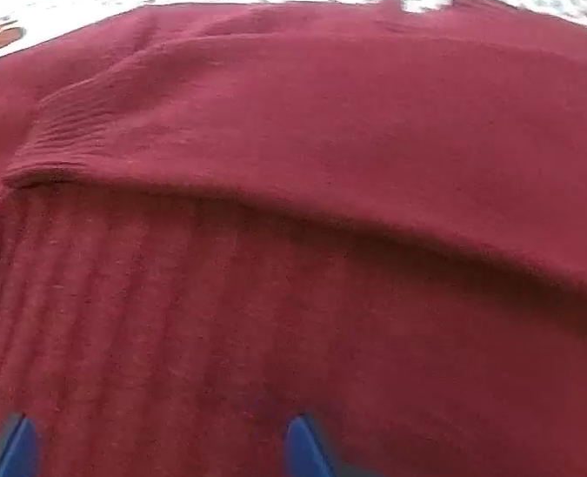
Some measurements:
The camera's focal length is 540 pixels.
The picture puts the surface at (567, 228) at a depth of 8.5in.
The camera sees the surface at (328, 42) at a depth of 10.9in.
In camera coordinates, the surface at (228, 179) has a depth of 9.0in.
